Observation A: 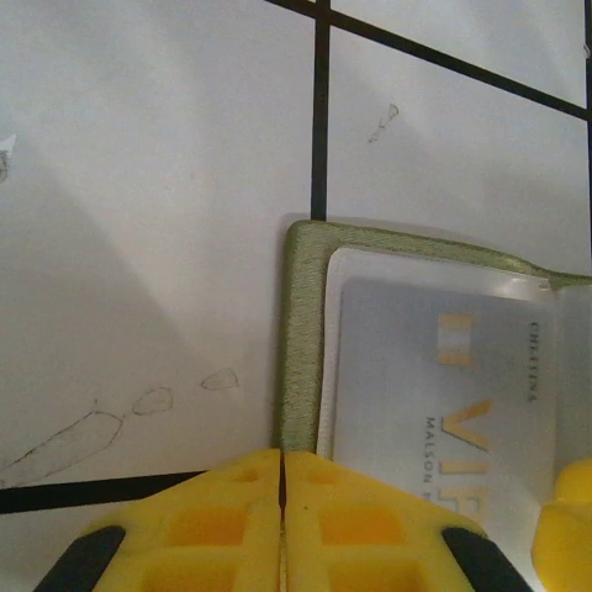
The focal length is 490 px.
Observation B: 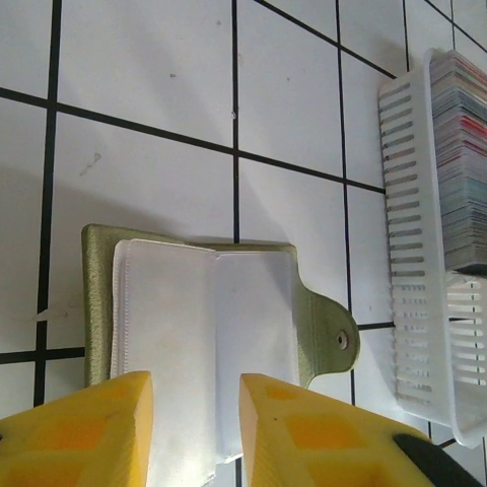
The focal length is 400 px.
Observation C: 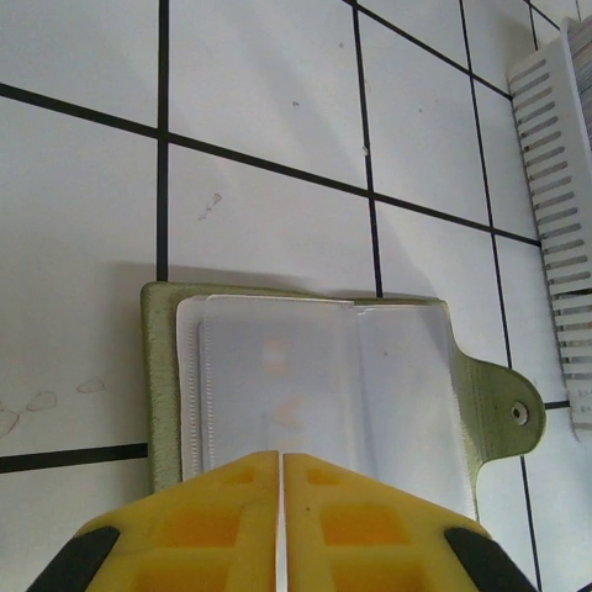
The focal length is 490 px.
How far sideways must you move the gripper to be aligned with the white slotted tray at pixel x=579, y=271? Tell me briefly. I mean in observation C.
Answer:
Looks like 17.3 centimeters right.
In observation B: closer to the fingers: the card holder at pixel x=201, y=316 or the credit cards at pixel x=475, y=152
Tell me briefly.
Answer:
The card holder — that one's closer.
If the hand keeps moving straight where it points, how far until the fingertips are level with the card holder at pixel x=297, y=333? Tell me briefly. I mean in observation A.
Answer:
Around 1.5 centimeters to go.
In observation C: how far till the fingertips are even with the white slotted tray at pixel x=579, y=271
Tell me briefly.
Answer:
18.7 centimeters in the pointing direction.
